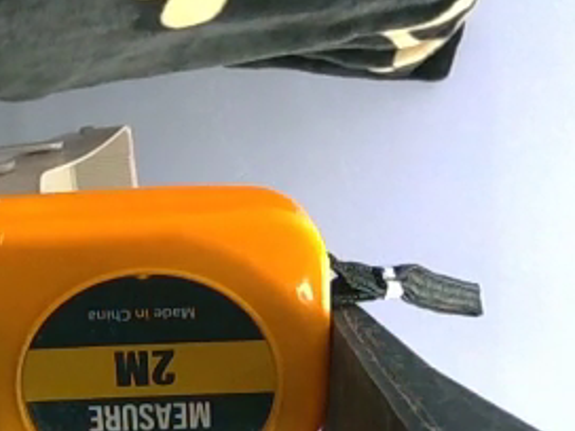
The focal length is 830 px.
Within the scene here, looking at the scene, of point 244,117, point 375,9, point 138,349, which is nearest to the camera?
point 138,349

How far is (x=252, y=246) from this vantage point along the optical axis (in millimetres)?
128

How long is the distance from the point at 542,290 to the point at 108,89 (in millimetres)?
441

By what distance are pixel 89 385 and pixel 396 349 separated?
0.157 ft

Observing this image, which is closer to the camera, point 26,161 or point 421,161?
point 26,161

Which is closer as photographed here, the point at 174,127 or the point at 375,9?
the point at 375,9

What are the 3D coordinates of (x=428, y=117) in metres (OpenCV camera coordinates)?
(0.122, -0.088, 0.769)

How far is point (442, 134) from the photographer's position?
0.772 metres

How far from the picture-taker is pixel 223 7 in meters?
0.528

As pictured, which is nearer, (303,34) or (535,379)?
(303,34)

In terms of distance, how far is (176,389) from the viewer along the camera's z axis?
131mm

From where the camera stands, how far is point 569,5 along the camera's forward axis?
74.6 centimetres

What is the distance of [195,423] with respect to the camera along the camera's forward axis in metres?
0.133

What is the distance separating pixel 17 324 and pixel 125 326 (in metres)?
0.017

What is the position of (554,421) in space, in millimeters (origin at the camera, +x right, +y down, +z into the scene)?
(249, 195, 828)

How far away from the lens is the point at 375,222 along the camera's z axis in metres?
0.791

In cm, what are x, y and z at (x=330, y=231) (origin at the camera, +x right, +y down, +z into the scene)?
(3.8, 1.5, 79.3)

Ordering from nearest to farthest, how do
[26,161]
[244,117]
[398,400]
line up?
[398,400]
[26,161]
[244,117]

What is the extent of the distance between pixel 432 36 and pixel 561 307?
0.299 metres

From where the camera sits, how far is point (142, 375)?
130 mm

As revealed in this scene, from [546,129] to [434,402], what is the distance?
70.7cm

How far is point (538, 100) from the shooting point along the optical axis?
2.506 ft

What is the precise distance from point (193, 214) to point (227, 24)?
0.440 m
